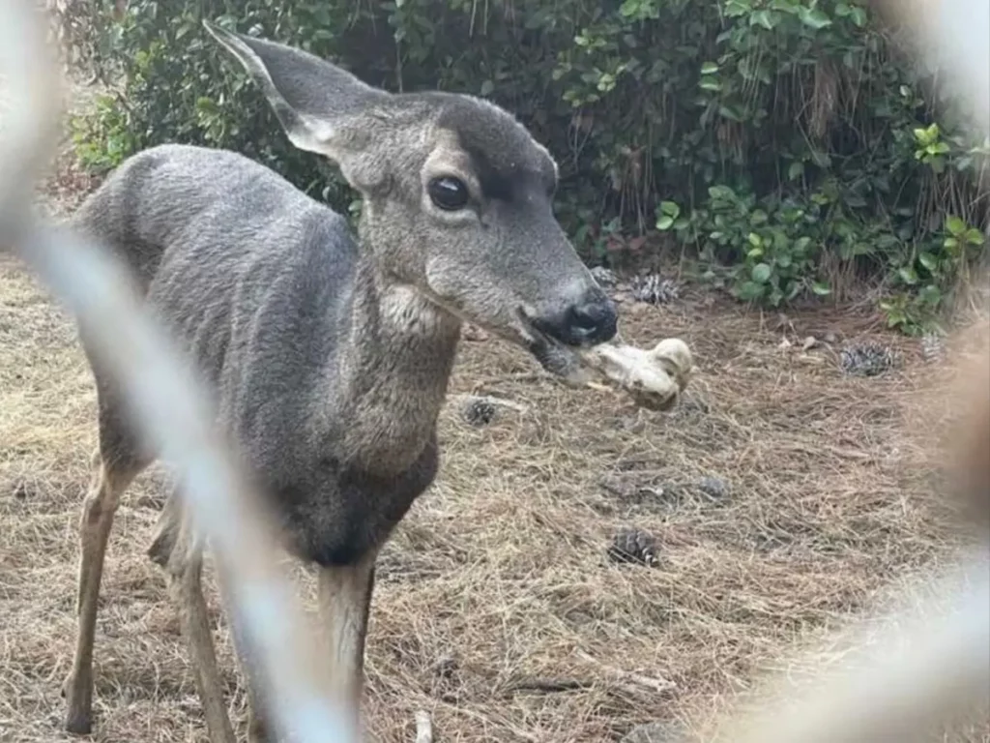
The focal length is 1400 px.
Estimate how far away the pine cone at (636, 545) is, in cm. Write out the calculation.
Endpoints: (608, 547), (660, 547)
True size ≈ 16.7 cm
Size in pixels = 660 − 608 = 52 px
Depth = focal length × true size ÷ size in pixels = 1400 × 16.7 ÷ 52 = 449.6 cm
